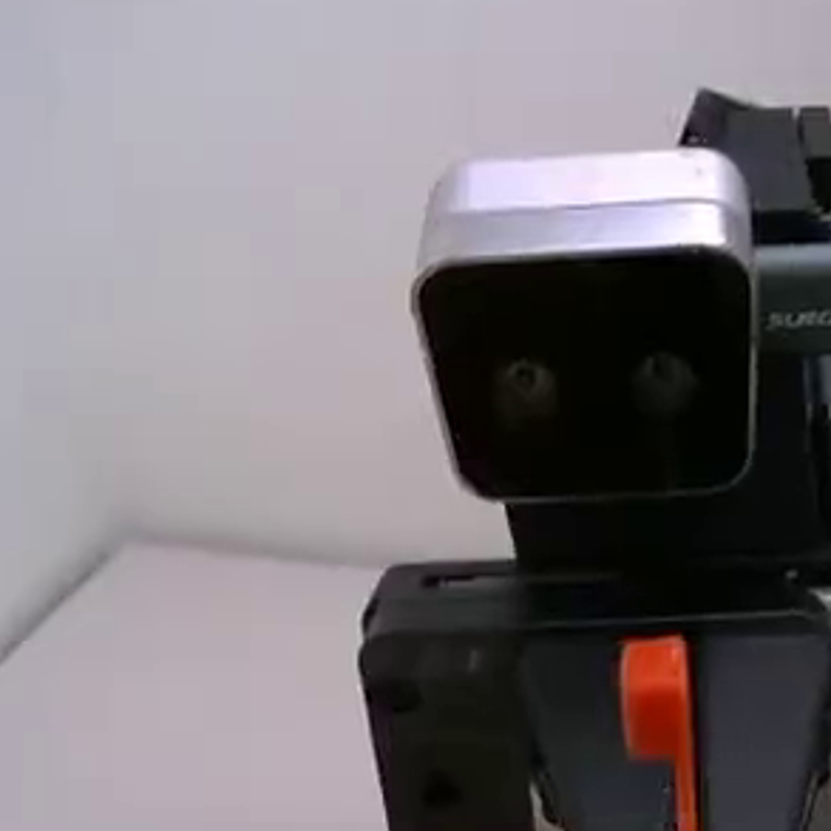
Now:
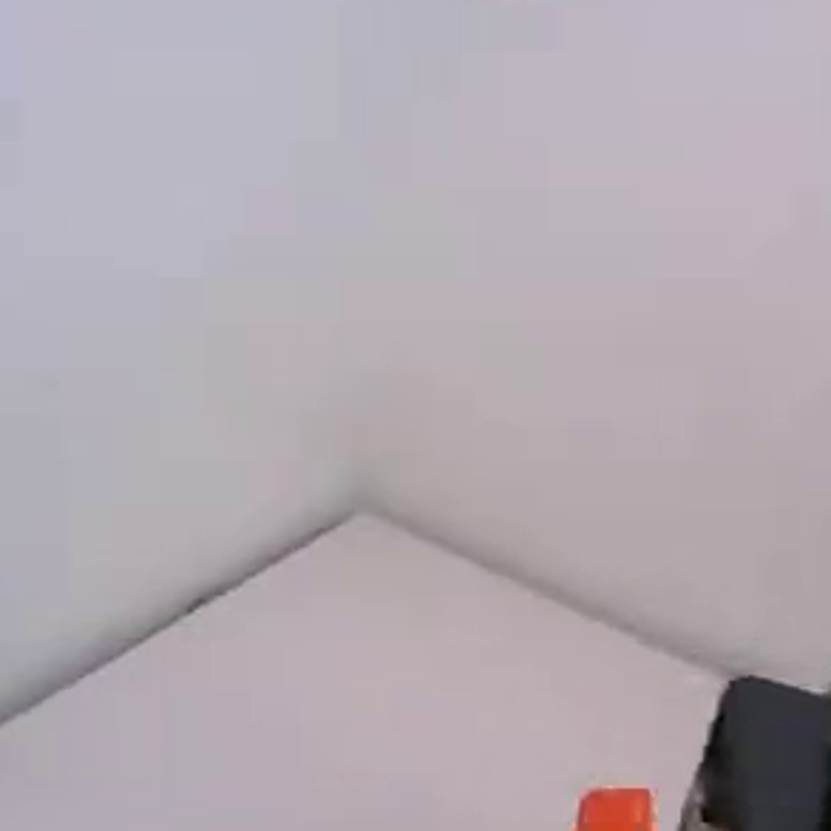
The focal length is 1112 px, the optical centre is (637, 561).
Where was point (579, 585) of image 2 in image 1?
[375, 547]
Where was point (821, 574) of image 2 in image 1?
hidden
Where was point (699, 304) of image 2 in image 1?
[393, 222]
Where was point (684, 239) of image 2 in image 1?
[354, 158]
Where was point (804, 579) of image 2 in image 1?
hidden
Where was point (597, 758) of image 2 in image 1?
hidden
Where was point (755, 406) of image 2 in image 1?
hidden
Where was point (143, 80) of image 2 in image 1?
out of view
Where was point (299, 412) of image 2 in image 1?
[3, 462]
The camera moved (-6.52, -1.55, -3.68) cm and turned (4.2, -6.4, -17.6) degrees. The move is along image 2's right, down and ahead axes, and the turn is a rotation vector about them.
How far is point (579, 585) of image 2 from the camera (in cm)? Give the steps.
Same point in image 1: (375, 547)
Lens distortion: small
Without the rotation = (375, 547) rotated by (-4.2, 6.4, 17.6) degrees = (505, 569)
Parallax in x = 505 − 579 = -74 px
Pixels from centre = 505 − 637 = -132 px
Depth = (focal length × move right − pixels from centre × move ahead) ÷ parallax = (1112 × (-6.52) − (-132) × (-3.68)) ÷ (-74) = (-7250.24 − 485.76) ÷ (-74) = -7736 ÷ (-74) = 104.5 cm
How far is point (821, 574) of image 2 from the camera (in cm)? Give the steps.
Same point in image 1: hidden, so can't triangulate
Depth ≈ 97.0 cm
